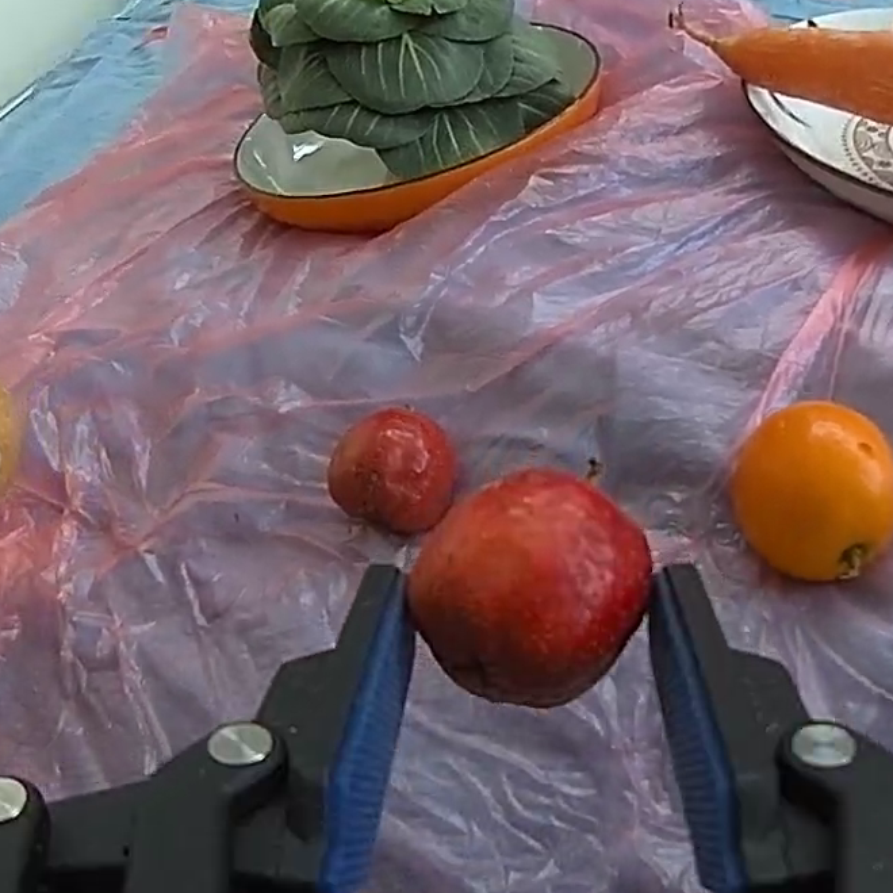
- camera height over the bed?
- 16.8 centimeters
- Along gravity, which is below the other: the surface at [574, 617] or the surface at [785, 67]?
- the surface at [785, 67]
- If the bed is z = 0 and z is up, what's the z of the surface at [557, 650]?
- 6.8 centimeters
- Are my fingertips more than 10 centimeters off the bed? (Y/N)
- N
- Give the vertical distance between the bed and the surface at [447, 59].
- 3.6 centimeters
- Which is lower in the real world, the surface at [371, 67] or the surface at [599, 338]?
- the surface at [599, 338]
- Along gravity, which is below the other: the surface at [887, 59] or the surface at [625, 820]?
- the surface at [625, 820]
